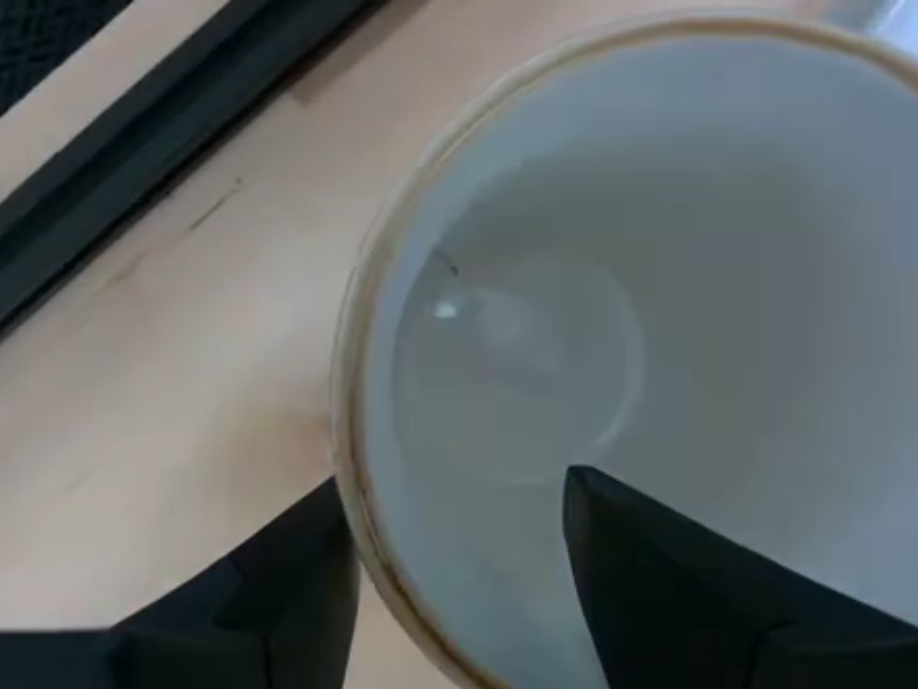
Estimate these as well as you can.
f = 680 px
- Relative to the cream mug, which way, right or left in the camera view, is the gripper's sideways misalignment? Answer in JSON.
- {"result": "left"}
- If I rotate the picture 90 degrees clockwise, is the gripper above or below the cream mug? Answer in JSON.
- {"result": "above"}
